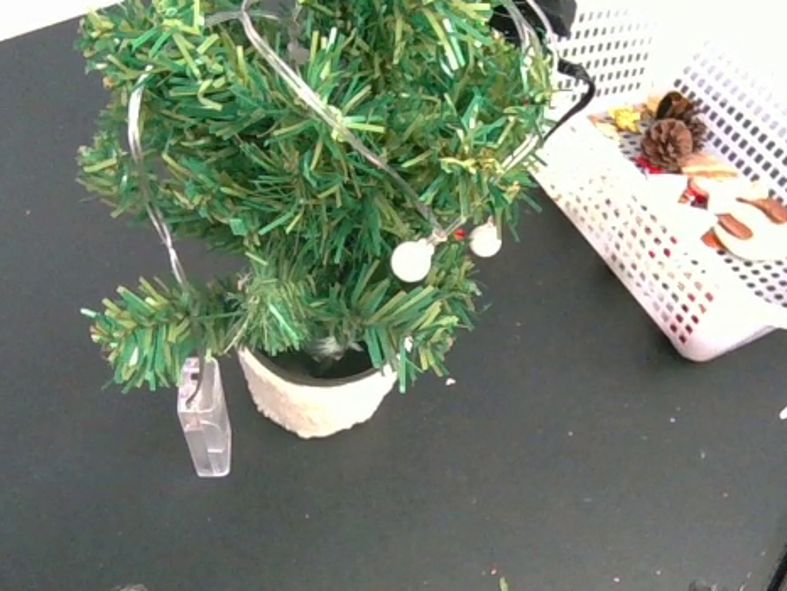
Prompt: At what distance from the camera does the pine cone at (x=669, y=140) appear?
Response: 0.592 metres

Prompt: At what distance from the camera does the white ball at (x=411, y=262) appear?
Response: 0.255 metres

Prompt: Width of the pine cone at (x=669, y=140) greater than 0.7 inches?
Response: yes

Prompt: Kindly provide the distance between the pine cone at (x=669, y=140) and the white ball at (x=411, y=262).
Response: 0.443 metres

